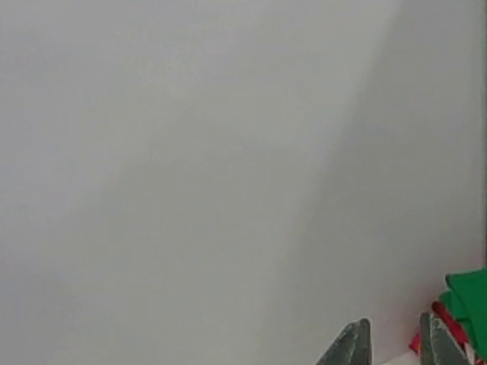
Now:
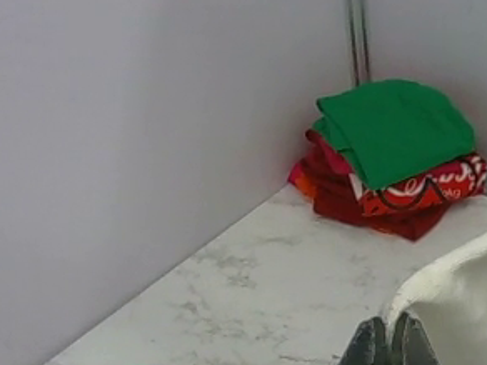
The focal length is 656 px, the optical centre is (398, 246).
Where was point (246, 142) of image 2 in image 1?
[376, 304]
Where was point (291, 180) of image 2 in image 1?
[412, 346]
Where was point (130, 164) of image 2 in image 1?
[274, 303]
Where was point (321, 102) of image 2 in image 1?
[449, 278]
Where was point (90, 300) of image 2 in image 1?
out of view
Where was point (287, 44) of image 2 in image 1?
[427, 224]
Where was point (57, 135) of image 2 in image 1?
[222, 268]
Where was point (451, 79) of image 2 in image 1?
out of view
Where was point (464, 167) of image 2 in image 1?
out of view
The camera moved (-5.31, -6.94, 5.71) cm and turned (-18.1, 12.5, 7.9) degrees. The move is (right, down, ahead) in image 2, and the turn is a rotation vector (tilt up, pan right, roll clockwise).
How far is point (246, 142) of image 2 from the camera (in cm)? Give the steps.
In image 1: (376, 304)
Lens distortion: small
Without the rotation = (376, 304) rotated by (18.1, -12.5, -7.9) degrees = (220, 105)
Parallax in y = 105 - 142 = -37 px
Pixels from centre = 105 - 246 = -141 px
Depth = (focal length * move down - pixels from centre * move ahead) / parallax = (656 * (-6.94) - (-141) * 5.71) / (-37) = (-4552.64 - (-805.11)) / (-37) = -3747.53 / (-37) = 101.3 cm
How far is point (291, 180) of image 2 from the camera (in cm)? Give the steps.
In image 1: (412, 346)
Lens distortion: small
Without the rotation = (412, 346) rotated by (18.1, -12.5, -7.9) degrees = (266, 144)
Parallax in y = 144 - 180 = -36 px
Pixels from centre = 144 - 246 = -102 px
Depth = (focal length * move down - pixels from centre * move ahead) / parallax = (656 * (-6.94) - (-102) * 5.71) / (-36) = (-4552.64 - (-582.42)) / (-36) = -3970.22 / (-36) = 110.3 cm
